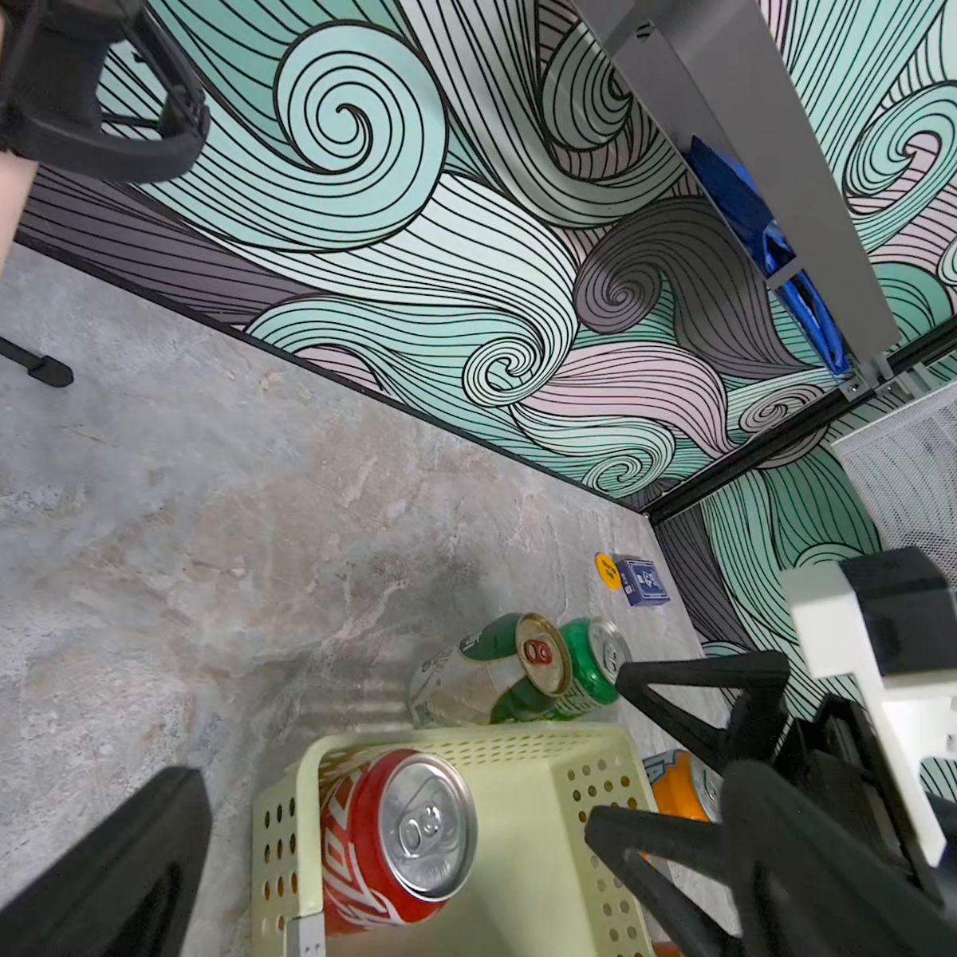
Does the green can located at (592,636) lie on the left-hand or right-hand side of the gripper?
I'm going with right.
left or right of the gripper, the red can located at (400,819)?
I'm going with left.
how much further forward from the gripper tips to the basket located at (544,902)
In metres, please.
That'd be 0.161 metres.
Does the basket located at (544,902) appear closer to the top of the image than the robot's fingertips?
No.
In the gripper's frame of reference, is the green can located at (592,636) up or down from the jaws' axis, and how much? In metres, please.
It's 0.192 metres down in the gripper's frame.
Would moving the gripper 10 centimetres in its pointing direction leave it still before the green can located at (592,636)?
yes
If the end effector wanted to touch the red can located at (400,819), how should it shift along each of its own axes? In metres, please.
You'd move 0.027 metres left, 0.137 metres down and 0.085 metres forward.
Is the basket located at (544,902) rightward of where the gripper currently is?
yes
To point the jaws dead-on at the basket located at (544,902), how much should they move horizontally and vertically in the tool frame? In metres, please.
To line the gripper up with the basket located at (544,902) in its own frame, it should move 0.061 metres right and 0.346 metres down.
